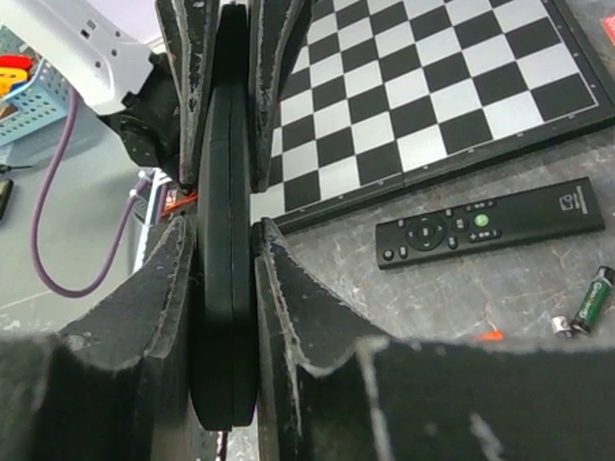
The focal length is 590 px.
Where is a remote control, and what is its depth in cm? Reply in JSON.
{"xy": [550, 213], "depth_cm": 38.9}
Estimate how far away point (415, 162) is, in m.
0.466
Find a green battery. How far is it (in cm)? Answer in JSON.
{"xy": [602, 285], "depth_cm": 34.9}
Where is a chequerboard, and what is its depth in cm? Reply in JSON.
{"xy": [449, 78], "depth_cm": 49.6}
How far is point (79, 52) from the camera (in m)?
0.483
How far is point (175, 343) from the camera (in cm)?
7.7
